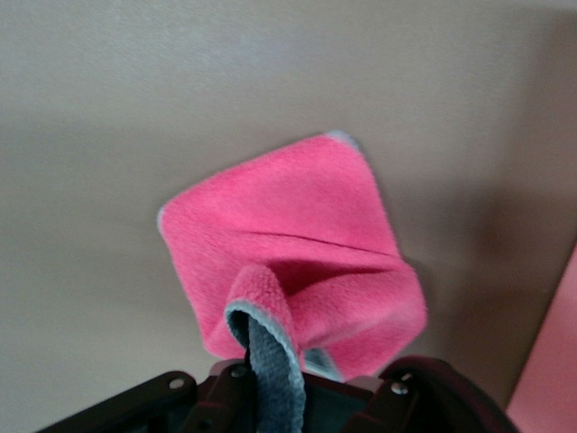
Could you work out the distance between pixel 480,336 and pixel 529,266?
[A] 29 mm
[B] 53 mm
[B]
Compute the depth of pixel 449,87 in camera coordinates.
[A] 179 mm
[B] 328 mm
[A]
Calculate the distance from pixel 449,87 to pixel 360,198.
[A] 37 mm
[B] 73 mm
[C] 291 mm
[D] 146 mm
[B]
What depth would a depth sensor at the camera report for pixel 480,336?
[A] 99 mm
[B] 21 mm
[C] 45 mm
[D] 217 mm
[D]
